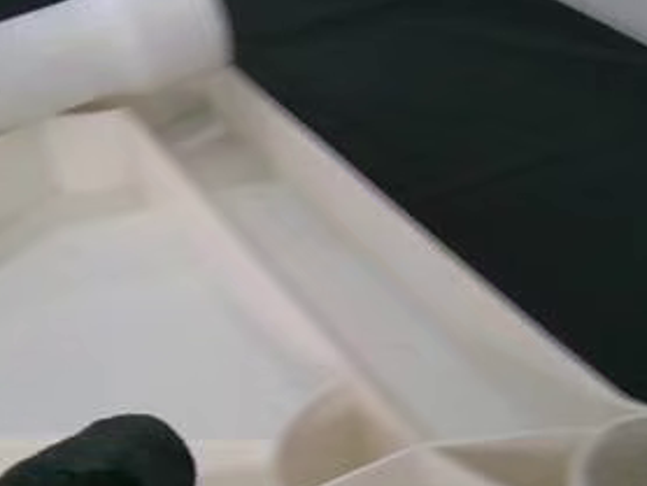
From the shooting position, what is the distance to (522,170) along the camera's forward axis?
363 millimetres

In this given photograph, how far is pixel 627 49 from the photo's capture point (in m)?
0.482

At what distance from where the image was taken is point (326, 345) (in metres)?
0.248

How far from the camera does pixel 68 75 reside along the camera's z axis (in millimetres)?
366

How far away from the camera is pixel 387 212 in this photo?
30.6 cm

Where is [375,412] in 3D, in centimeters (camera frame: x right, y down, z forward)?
(1.3, 4.2, 22.8)

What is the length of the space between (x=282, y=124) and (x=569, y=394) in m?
0.172

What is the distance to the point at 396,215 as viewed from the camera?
0.302 meters

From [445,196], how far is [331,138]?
6.1 cm

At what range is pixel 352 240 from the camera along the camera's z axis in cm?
32.7

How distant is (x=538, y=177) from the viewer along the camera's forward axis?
360mm

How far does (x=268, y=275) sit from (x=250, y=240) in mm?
56

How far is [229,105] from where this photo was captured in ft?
1.288

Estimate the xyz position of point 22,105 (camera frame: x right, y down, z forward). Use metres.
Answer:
(-0.110, -0.050, 0.366)

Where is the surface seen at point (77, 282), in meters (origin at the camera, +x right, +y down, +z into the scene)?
(-0.078, 0.013, 0.309)

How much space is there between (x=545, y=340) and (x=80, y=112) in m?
0.211
